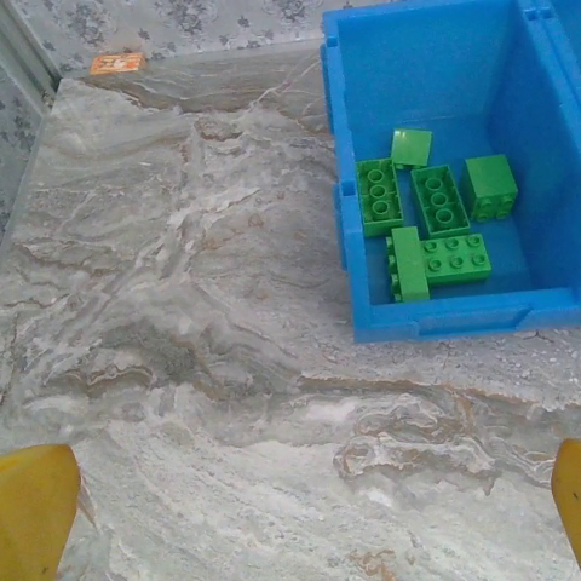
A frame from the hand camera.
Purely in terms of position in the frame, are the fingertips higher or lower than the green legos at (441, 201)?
In the frame, the fingertips appear lower than the green legos at (441, 201).
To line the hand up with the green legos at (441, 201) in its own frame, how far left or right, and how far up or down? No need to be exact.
Aligning the claw with the green legos at (441, 201) in the gripper's own frame takes 10 cm right and 3 cm down.
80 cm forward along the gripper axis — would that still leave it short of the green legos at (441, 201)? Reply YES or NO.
NO
